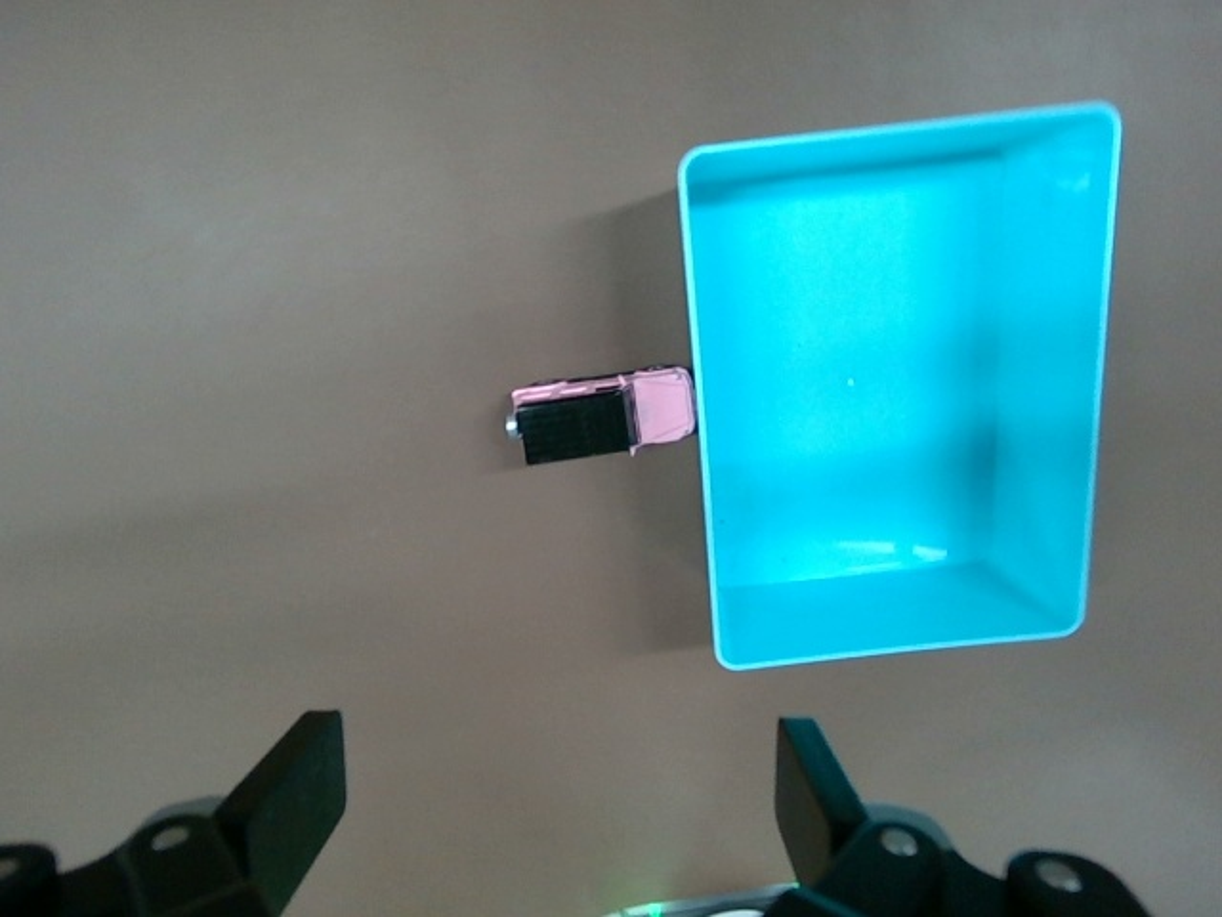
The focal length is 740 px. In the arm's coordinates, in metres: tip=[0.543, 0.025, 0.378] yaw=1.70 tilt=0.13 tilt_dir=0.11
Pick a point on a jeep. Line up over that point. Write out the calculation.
Jeep: pixel (596, 419)
Going straight down, the gripper lands at: (595, 423)
Offset right in the picture ≈ 0.000 m
Offset up in the picture ≈ 0.003 m
Picture right, in the arm's axes = (cos(yaw), sin(yaw)) = (cos(1.70), sin(1.70)) = (-0.129, 0.992)
Picture up, in the arm's axes = (-sin(yaw), cos(yaw)) = (-0.992, -0.129)
Move = offset right × picture right + offset up × picture up = 0.000 × (-0.129, 0.992) + 0.003 × (-0.992, -0.129) = (-0.003, 0.000) m
Goal = tip + move = (0.543, 0.025) + (-0.003, 0.000) = (0.540, 0.025) m
Distance to move = √((-0.003)² + 0.000²) = 0.003 m
Already lined up (within 0.02 m)? 0.003 < 0.02, so yes
